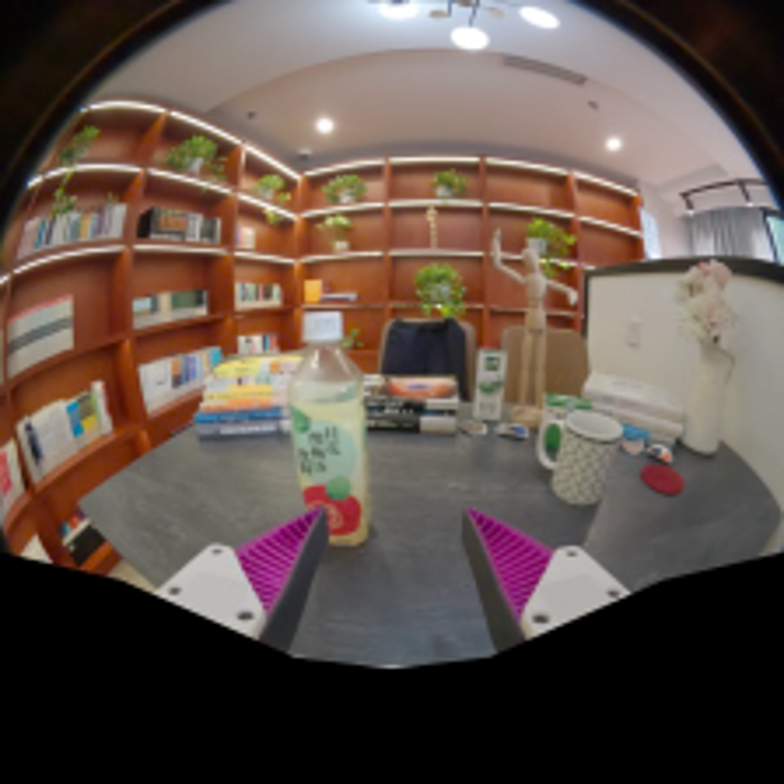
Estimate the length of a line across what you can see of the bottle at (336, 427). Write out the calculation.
Real size ≈ 6.2 cm
Edges: (291, 432), (364, 425)
Size in the image = √((364 - 291)² + (432 - 425)²) = 73 px
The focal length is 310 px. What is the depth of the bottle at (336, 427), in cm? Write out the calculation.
Distance = focal length · real size / size in the image = 310 · 6.2 / 73 = 26.3 cm
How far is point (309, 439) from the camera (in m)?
0.24
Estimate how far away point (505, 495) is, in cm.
38.0
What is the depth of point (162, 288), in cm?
133.8
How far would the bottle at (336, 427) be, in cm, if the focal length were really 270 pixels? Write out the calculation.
Distance = focal length · real size / size in the image = 270 · 6.2 / 73 = 22.9 cm
